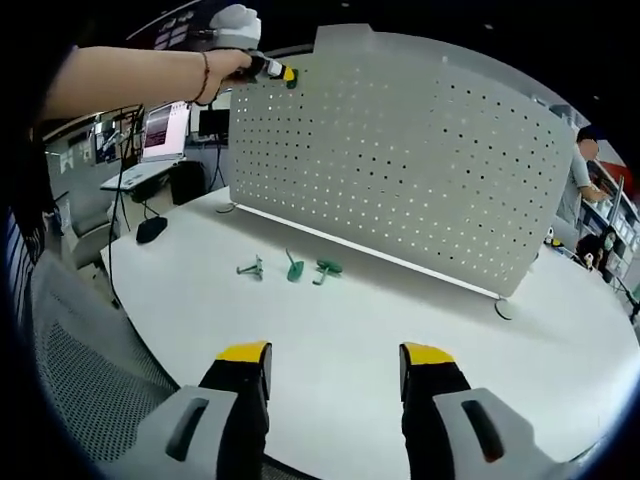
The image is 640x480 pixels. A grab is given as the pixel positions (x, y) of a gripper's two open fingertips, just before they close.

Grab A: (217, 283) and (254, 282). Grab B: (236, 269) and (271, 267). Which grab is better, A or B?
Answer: B

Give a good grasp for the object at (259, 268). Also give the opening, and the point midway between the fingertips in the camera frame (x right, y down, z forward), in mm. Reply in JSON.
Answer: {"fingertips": [[251, 276], [265, 260]], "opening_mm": 45, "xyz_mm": [-122, 37, 330]}

